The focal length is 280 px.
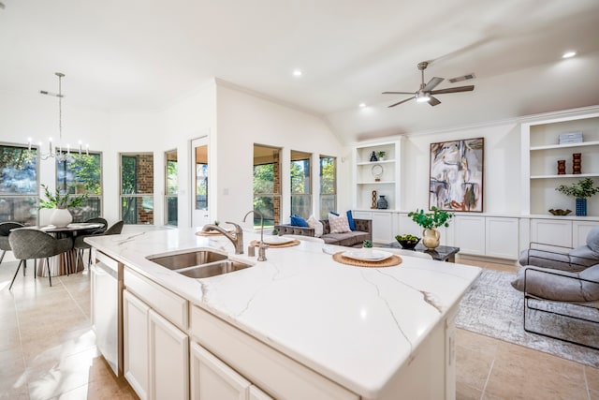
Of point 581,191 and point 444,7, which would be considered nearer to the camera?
point 444,7

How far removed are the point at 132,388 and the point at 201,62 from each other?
3.66m

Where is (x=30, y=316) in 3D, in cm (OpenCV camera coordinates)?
(-274, 118, 288)

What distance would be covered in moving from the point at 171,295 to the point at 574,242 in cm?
557

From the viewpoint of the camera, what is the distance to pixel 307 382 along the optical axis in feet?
2.34

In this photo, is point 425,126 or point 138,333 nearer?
point 138,333

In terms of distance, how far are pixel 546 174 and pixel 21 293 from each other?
7.83 m

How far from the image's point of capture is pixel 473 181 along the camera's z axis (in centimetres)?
528

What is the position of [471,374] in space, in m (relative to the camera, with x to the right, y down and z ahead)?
(1.21, 1.23, 1.99)

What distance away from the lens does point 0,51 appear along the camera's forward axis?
3457mm

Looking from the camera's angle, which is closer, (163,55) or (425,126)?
(163,55)

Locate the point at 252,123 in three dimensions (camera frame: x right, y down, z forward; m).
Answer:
(-0.81, -1.32, 4.84)

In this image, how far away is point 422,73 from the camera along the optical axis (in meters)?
3.88

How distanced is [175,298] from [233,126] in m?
3.72

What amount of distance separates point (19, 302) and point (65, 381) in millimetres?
2044

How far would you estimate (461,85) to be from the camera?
182 inches

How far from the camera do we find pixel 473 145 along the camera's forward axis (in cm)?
531

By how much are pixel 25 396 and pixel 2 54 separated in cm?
408

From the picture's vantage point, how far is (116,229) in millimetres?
4500

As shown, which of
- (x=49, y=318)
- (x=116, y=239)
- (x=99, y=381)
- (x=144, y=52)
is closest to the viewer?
(x=99, y=381)

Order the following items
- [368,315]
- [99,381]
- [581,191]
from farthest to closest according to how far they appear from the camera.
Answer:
[581,191] → [99,381] → [368,315]

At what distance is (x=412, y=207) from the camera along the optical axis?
613 centimetres

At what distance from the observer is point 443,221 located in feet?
11.0
